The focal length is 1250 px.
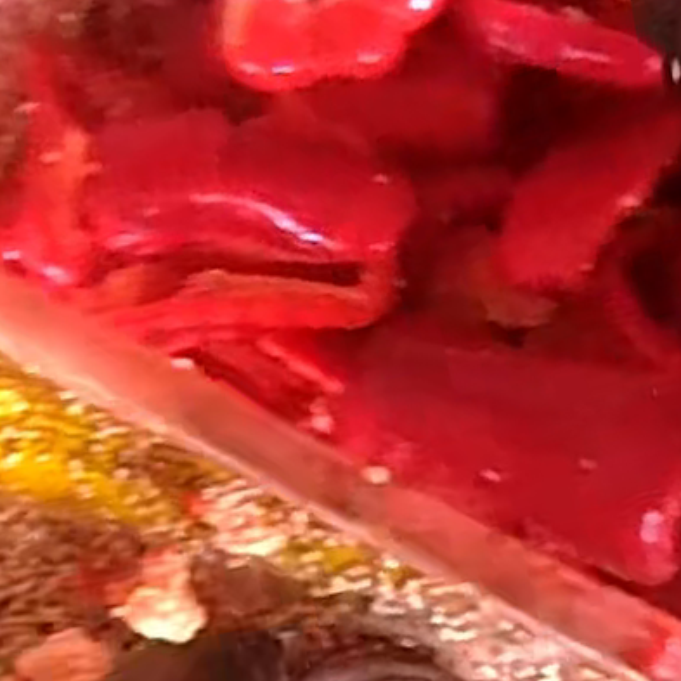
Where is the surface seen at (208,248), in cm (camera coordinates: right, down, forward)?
(-5.2, -3.6, 49.3)

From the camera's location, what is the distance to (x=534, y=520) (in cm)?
45.0

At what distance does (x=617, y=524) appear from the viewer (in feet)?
1.48

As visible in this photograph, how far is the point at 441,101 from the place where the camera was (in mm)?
511

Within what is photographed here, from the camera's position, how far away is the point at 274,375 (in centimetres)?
54.3

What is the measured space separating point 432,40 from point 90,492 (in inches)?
10.80

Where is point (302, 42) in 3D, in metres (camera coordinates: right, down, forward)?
(-0.015, -0.115, 0.479)

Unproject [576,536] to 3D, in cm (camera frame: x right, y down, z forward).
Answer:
(8.4, 7.0, 44.8)

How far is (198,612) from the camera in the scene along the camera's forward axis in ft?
1.90

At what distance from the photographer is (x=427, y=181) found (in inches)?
20.21

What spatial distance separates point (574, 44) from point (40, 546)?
0.34 metres

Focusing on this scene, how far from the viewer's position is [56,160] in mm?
497

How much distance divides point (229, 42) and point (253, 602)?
0.896 ft

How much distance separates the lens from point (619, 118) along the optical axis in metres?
0.51

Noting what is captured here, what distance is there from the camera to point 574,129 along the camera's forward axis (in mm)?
521
